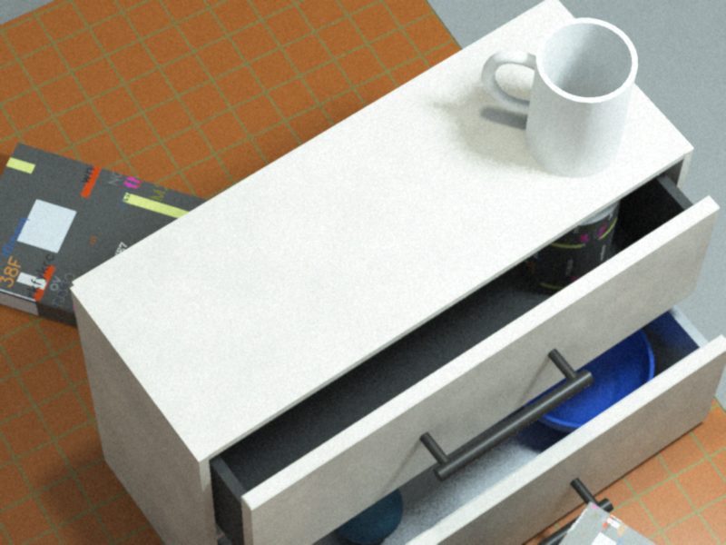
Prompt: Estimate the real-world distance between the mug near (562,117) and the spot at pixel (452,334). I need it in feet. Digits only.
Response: 0.7

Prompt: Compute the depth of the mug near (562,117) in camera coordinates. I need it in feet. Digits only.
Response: 5.1

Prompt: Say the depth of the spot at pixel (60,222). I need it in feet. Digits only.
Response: 6.2

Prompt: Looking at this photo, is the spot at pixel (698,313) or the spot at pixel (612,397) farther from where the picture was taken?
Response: spot at pixel (698,313)

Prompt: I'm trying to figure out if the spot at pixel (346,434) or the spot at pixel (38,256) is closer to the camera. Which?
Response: spot at pixel (346,434)

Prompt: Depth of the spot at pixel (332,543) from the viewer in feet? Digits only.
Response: 5.8

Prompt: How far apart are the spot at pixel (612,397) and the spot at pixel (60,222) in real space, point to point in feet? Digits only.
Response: 1.6

